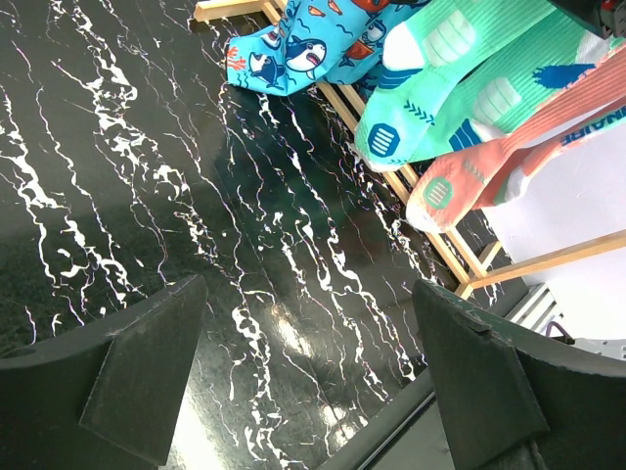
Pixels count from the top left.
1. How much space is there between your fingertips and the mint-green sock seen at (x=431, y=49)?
The fingertips are 0.378 m from the mint-green sock seen at (x=431, y=49).
